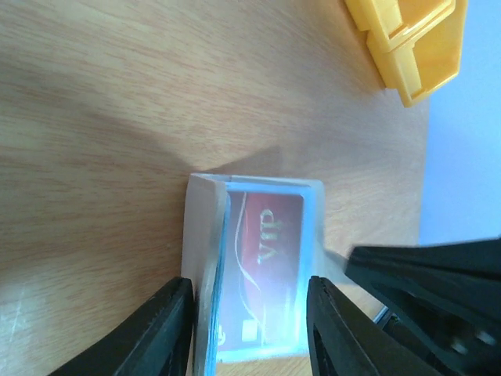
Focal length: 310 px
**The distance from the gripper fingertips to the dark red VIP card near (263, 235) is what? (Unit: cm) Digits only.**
6.9

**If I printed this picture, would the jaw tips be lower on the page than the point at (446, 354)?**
no

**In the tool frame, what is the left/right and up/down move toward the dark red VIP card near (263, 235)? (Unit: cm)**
0.6 right, 2.3 down

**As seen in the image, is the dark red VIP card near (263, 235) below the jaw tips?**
no

